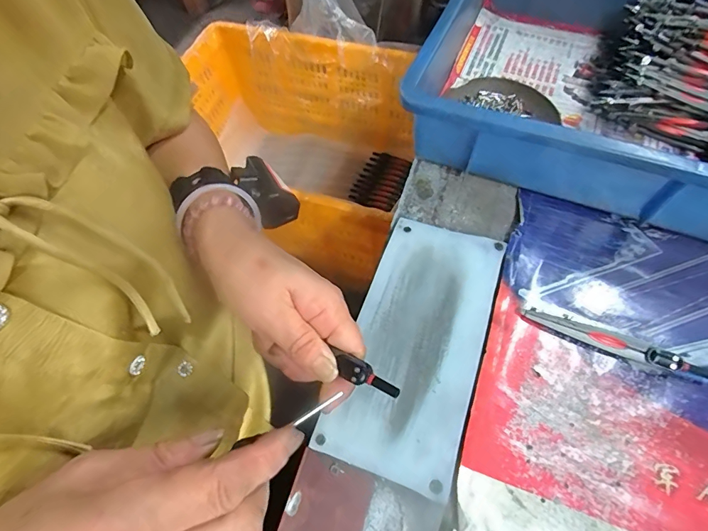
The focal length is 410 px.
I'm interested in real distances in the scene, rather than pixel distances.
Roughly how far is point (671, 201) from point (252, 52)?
0.746 m

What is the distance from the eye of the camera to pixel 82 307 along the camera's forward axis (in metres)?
0.215

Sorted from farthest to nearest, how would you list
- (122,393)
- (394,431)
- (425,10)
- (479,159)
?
(425,10) → (479,159) → (394,431) → (122,393)

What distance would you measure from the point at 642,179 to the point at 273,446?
1.030 ft

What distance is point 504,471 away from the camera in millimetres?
267

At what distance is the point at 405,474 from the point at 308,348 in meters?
0.104

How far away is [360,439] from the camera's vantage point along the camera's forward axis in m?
0.274

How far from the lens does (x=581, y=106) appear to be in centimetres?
42.3

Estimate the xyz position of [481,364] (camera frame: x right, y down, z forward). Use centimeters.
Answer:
(9.2, 7.2, 29.8)

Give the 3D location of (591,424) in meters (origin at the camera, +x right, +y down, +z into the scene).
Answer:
(0.162, 0.108, 0.281)

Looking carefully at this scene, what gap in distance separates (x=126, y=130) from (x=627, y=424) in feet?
1.235

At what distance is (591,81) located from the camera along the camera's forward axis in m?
0.427

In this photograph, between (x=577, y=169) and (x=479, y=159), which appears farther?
(x=479, y=159)

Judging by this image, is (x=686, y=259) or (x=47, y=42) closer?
(x=47, y=42)

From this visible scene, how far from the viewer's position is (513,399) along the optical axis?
0.947 ft

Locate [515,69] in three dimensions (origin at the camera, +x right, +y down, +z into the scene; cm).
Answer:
(17.8, -21.6, 45.3)

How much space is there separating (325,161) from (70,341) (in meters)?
0.748

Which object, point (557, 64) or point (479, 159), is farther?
point (557, 64)

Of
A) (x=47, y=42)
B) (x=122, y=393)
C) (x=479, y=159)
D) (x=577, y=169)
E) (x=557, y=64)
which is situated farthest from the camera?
(x=557, y=64)

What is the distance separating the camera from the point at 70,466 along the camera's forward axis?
18.2 centimetres

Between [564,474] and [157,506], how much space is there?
24.1cm

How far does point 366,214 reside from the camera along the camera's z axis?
1.808 feet

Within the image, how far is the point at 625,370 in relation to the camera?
297 mm
